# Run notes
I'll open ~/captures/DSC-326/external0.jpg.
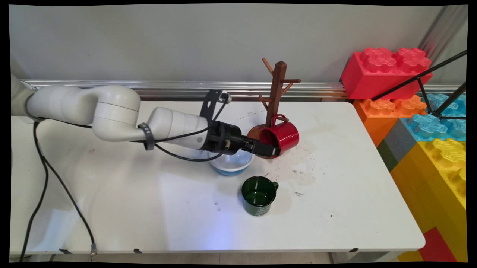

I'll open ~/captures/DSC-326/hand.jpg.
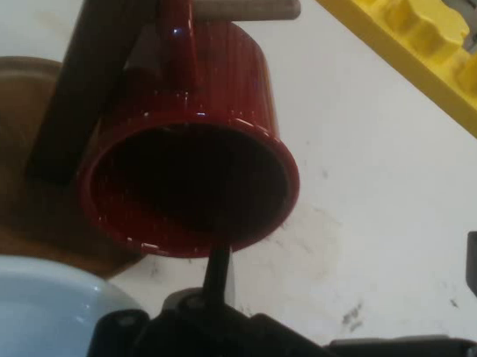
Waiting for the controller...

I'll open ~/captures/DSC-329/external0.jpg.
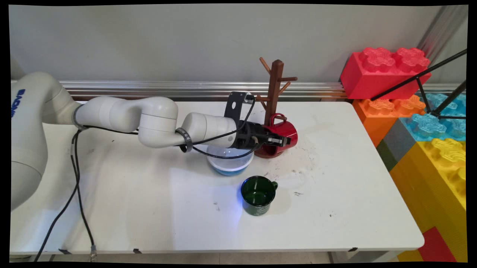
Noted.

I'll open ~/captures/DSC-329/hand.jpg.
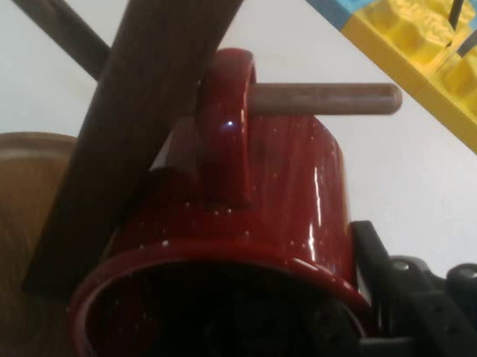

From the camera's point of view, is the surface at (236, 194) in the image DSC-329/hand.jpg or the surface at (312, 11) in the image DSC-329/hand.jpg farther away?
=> The surface at (312, 11) in the image DSC-329/hand.jpg
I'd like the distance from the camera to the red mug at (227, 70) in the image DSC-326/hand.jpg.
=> Approx. 23.3 cm
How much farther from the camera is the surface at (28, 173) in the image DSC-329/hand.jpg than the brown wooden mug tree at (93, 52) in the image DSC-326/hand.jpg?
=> 3.9 cm
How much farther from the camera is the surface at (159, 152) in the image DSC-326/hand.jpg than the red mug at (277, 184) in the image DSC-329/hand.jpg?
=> 15.2 cm
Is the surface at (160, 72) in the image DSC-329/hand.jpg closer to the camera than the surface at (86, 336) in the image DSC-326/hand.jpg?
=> Yes
